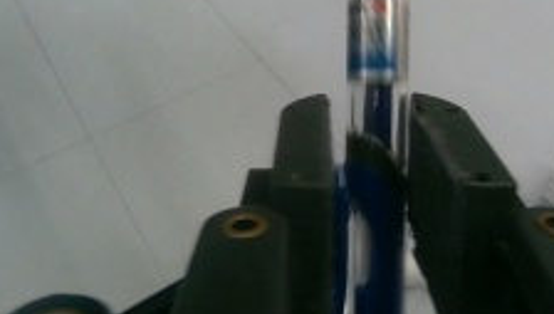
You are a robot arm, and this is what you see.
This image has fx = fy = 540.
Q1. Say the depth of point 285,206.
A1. 80 millimetres.

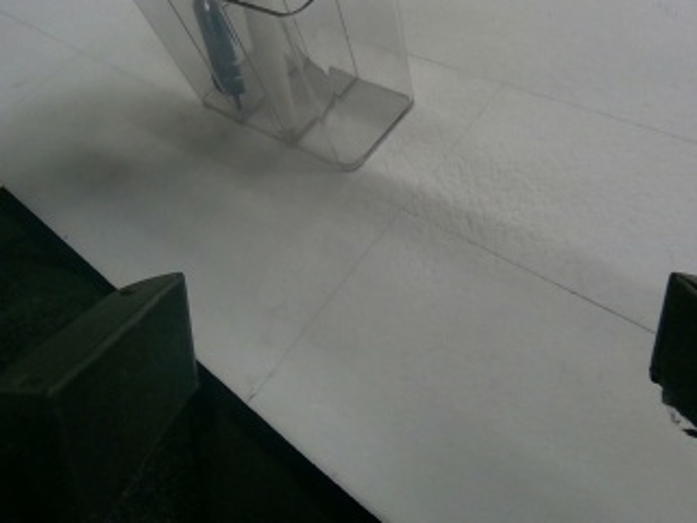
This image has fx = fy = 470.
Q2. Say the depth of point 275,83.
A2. 210 millimetres.

